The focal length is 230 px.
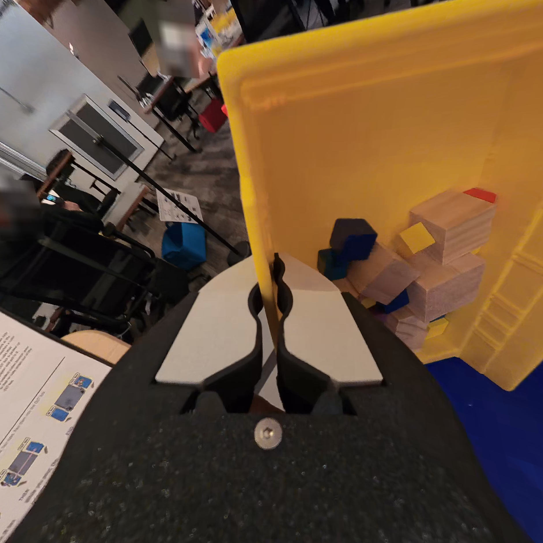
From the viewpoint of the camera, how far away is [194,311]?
0.09 meters

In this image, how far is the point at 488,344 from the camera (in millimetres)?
220

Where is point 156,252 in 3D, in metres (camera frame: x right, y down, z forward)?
(-1.461, -0.244, 2.966)

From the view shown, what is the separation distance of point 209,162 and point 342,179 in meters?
3.60

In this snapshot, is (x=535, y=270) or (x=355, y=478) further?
(x=535, y=270)

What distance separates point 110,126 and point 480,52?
5.090ft

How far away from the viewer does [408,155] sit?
6.48 inches

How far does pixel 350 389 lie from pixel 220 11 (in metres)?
3.52

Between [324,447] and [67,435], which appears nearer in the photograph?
[324,447]

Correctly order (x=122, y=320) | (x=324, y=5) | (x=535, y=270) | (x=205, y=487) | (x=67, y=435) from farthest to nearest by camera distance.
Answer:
(x=324, y=5)
(x=122, y=320)
(x=67, y=435)
(x=535, y=270)
(x=205, y=487)

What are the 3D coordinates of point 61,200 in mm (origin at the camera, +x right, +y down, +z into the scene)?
(-1555, -523, 1733)

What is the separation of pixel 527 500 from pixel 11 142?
710.2 cm

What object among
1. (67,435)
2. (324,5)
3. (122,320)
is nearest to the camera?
(67,435)

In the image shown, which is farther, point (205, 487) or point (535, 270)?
point (535, 270)

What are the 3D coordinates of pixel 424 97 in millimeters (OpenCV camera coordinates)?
(95, -108, 145)

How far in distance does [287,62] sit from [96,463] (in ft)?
0.37

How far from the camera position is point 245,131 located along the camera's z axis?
0.241 feet

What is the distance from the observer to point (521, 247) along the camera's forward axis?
0.17 metres

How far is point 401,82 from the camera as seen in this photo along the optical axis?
0.14m

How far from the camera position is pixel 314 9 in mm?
3298

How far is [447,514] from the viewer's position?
0.127 ft

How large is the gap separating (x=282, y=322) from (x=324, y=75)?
0.331ft

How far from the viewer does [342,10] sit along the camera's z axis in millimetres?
2564
